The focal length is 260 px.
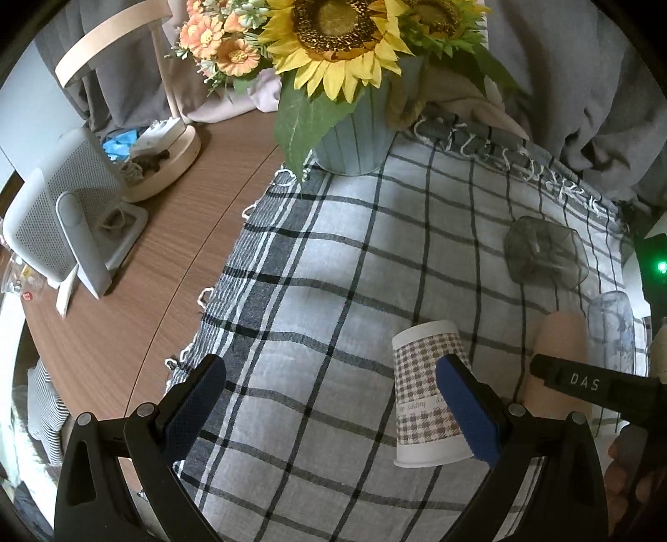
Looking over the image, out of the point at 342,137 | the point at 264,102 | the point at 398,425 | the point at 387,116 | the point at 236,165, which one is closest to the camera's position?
the point at 398,425

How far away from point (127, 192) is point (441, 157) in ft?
1.54

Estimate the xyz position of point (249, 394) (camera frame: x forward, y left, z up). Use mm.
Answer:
(190, 67, -92)

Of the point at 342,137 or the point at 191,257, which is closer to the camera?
the point at 342,137

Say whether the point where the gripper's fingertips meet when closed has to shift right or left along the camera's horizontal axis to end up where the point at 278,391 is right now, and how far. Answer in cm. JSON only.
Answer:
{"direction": "left", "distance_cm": 4.2}

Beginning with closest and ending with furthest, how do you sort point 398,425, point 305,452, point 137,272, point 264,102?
1. point 398,425
2. point 305,452
3. point 137,272
4. point 264,102

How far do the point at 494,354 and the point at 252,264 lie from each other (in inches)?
9.64

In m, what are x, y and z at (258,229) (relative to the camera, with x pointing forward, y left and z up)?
(0.260, 0.076, 0.056)

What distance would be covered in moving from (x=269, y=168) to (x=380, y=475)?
360 millimetres

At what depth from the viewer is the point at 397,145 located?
1.033 feet

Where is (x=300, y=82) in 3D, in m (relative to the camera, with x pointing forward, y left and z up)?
(0.124, 0.019, 0.126)

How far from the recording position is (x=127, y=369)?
0.662 ft

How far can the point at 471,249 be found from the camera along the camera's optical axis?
0.24 m

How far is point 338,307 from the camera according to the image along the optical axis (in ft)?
0.72

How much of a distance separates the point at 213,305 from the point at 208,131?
360 millimetres

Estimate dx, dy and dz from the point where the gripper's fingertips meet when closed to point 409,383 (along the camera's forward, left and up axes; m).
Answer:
(0.018, -0.051, -0.029)

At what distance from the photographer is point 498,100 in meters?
0.27

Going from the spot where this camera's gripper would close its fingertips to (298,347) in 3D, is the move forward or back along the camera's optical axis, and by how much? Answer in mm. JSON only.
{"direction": "forward", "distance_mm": 75}

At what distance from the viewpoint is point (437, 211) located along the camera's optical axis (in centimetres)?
26.2

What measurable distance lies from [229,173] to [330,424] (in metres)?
0.33

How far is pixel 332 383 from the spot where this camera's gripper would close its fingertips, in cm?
7.7

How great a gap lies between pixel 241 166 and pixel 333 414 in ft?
1.06

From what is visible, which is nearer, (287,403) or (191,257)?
(287,403)

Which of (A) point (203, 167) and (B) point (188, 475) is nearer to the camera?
(B) point (188, 475)

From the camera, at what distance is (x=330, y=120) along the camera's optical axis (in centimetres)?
13.3

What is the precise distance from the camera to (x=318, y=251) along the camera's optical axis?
245 mm

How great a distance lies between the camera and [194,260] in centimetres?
25.4
